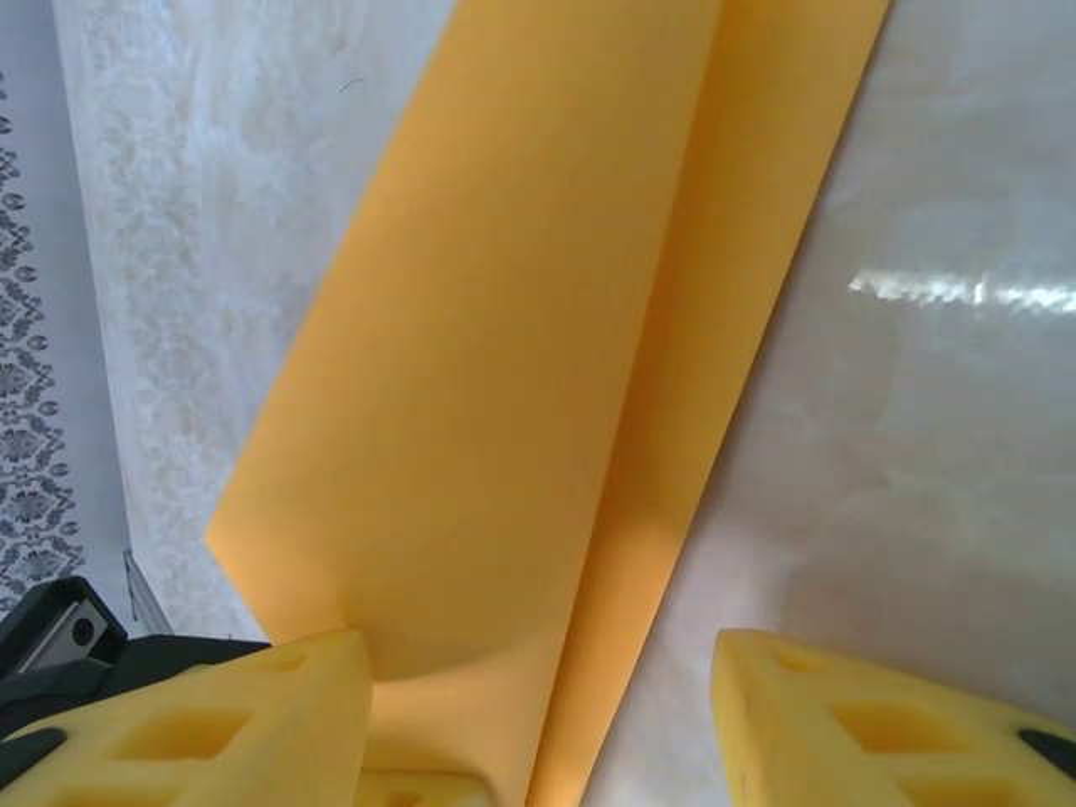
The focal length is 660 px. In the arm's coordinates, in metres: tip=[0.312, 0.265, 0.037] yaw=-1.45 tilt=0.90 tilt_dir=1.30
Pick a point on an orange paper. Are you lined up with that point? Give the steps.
Orange paper: at (506, 337)
Spot straight below the gripper: (652, 611)
Error right in the picture ≈ -0.006 m
Error up in the picture ≈ 0.045 m
Picture right, in the arm's axes = (cos(yaw), sin(yaw)) = (cos(-1.45), sin(-1.45)) = (0.121, -0.993)
Picture up, in the arm's axes = (-sin(yaw), cos(yaw)) = (0.993, 0.121)
Move = error right × picture right + error up × picture up = -0.006 × (0.121, -0.993) + 0.045 × (0.993, 0.121) = (0.044, 0.011) m
Goal = tip + move = (0.312, 0.265) + (0.044, 0.011) = (0.356, 0.276) m
Distance to move = √(0.044² + 0.011²) = 0.045 m
Lined up (within 0.02 m)? 0.045 ≥ 0.02, so no
